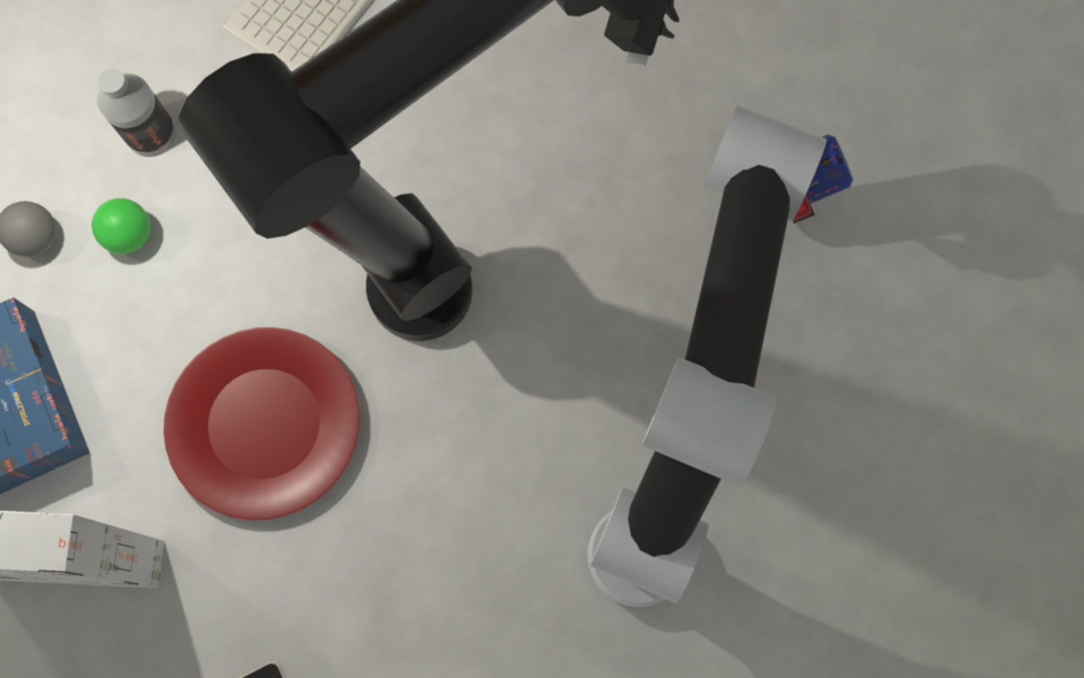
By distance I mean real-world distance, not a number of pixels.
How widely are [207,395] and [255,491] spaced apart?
130 millimetres

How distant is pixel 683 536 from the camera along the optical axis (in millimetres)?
1185

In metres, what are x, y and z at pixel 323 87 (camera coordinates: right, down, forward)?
(-0.164, -0.189, 0.923)

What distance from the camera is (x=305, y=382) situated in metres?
1.446

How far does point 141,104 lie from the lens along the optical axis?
55.88 inches

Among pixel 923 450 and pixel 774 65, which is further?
pixel 774 65

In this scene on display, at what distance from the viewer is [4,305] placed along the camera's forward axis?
141.0cm

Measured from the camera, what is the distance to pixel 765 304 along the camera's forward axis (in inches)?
44.67

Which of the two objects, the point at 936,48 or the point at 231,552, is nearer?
the point at 231,552

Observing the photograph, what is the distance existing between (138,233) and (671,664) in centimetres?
79.5

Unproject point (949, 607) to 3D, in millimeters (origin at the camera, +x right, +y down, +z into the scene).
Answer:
(462, 304, 1388)

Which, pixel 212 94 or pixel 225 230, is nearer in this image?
pixel 212 94

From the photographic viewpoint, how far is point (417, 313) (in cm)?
135.3

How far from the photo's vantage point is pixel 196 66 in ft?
5.090

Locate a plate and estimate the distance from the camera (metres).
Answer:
(261, 423), 1.435 metres

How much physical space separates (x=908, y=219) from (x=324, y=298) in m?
0.719

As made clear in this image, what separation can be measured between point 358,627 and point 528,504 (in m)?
0.236

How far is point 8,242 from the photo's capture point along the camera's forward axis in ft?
4.713
